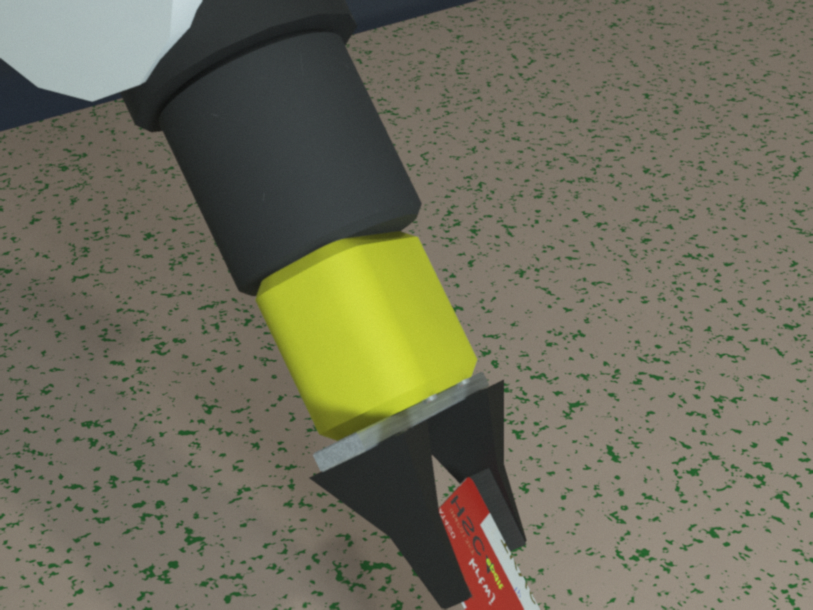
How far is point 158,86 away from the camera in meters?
0.437

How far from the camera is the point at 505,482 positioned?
48.6 cm

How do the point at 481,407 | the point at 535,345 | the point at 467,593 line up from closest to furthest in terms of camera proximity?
the point at 467,593, the point at 481,407, the point at 535,345

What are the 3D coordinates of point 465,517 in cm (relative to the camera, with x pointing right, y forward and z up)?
(2.0, 45.9, -7.0)

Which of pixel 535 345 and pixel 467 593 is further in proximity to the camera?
pixel 535 345

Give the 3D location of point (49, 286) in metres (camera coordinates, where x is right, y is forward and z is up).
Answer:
(-0.208, 0.813, 0.011)

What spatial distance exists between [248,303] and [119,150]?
0.225 meters

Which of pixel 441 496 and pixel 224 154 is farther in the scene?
pixel 441 496

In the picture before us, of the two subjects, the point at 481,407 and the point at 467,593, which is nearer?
the point at 467,593

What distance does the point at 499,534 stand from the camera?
478 mm

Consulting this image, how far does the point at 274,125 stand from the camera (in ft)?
1.417

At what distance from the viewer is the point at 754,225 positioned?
0.868 m

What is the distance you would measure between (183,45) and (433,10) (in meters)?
0.879

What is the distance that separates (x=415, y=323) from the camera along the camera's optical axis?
0.442 meters

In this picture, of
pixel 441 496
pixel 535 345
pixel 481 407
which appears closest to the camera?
pixel 481 407

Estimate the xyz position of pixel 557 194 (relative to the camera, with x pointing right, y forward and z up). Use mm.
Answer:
(98, 904, 72)

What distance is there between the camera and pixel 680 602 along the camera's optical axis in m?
0.594

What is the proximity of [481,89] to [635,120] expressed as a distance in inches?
4.78

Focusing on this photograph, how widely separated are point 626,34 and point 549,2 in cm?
9.2

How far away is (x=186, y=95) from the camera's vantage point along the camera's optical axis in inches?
17.30

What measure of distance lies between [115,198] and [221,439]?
0.890 feet

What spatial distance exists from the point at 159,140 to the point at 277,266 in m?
0.566

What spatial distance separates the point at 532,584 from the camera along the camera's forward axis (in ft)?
1.979
